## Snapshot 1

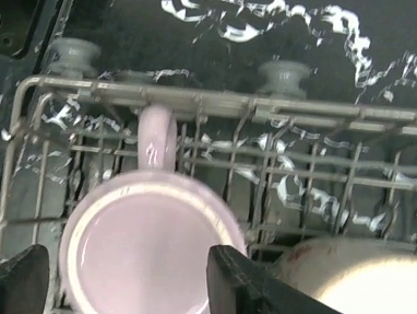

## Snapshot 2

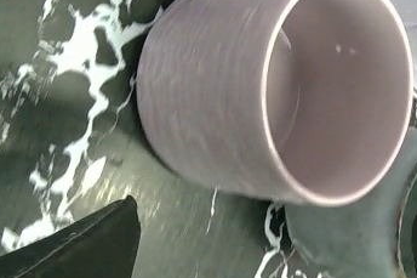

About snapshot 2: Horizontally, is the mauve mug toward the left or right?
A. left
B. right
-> B. right
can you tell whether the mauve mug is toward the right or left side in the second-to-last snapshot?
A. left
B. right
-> A. left
